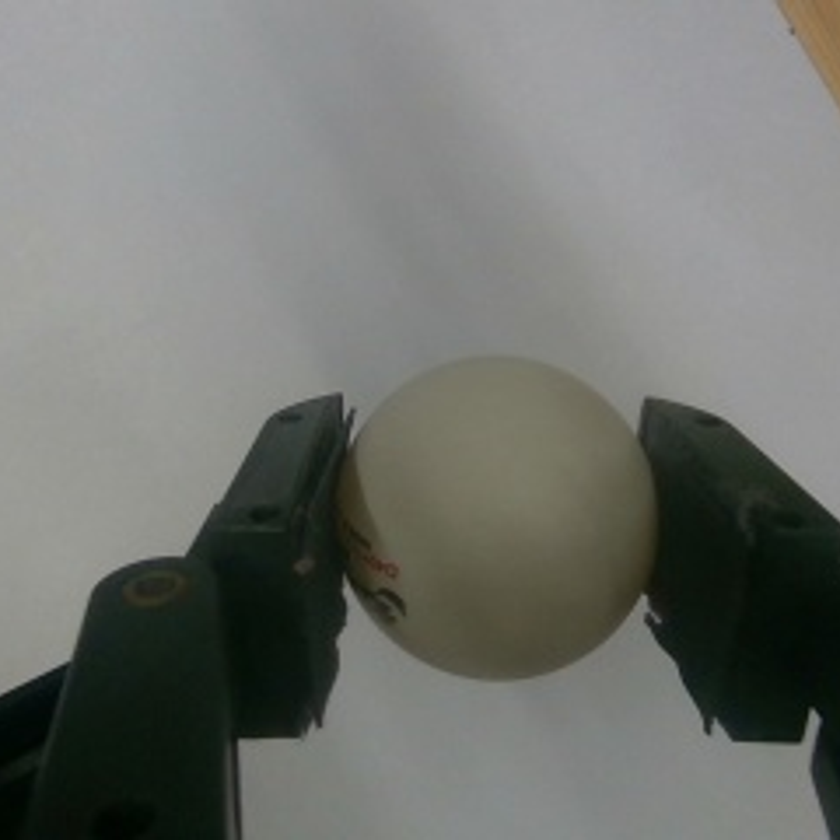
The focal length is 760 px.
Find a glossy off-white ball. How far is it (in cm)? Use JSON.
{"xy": [498, 516], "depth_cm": 8.2}
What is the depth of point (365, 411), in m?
0.260
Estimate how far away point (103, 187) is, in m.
0.248
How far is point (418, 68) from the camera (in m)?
0.274
